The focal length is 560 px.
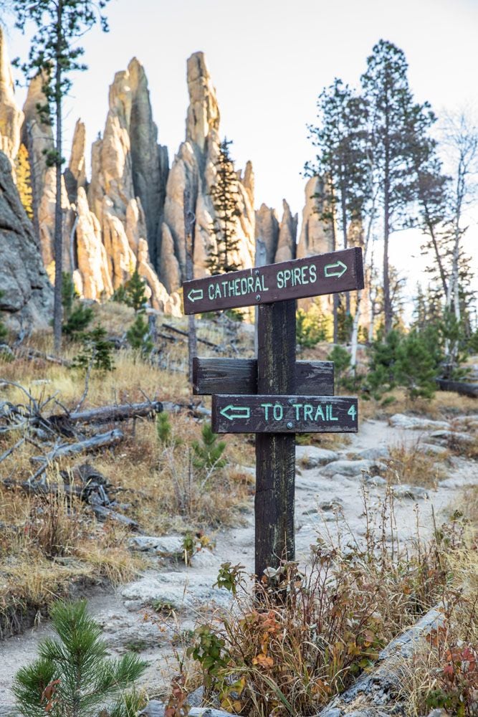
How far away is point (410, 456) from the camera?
8609 millimetres

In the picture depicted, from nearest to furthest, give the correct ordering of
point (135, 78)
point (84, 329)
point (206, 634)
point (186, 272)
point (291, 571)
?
point (206, 634)
point (291, 571)
point (186, 272)
point (84, 329)
point (135, 78)

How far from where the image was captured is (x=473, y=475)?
311 inches

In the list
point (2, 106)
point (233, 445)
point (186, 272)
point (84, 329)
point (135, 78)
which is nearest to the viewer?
point (233, 445)

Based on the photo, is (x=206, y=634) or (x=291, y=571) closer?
(x=206, y=634)

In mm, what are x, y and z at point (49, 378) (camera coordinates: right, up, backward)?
(-3157, -341, -9367)

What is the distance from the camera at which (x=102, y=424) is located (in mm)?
7309

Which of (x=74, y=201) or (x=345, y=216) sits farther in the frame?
(x=74, y=201)

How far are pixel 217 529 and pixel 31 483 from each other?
6.14ft

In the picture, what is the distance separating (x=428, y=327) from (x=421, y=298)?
30169mm

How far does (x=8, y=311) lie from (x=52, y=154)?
506 cm

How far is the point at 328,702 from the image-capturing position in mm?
2281

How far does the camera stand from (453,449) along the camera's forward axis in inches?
397

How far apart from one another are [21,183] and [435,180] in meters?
32.9

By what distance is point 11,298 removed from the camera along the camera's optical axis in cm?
1446

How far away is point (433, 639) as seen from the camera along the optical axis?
2258mm

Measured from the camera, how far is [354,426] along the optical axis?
3090 mm

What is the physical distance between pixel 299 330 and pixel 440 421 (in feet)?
27.6

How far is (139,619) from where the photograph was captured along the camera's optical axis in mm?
3674

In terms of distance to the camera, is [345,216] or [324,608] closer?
[324,608]

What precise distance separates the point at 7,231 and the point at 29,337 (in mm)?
4438

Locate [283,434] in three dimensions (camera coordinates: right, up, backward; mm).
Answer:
(242, -412, -3059)

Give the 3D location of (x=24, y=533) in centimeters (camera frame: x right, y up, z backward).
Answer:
(-161, -131, -421)
